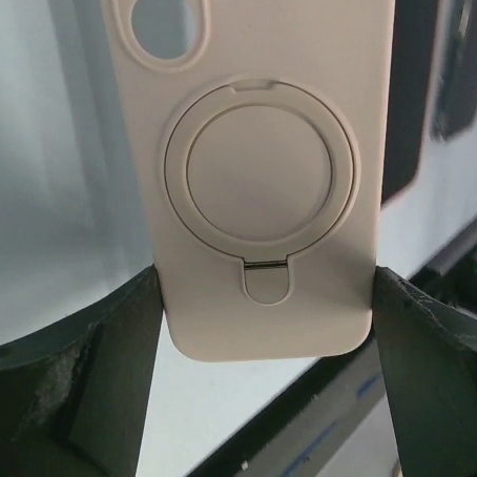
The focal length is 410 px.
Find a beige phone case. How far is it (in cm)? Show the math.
Location: (256, 127)
Opposite edges: (137, 167), (381, 167)
Size in the image = 381 - 137 = 244 px
True size ≈ 7.3 cm
Distance from the camera = focal length · true size / size in the image = 410 · 7.3 / 244 = 12.3 cm
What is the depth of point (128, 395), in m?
0.11
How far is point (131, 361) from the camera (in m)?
0.11
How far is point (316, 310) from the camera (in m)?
0.15
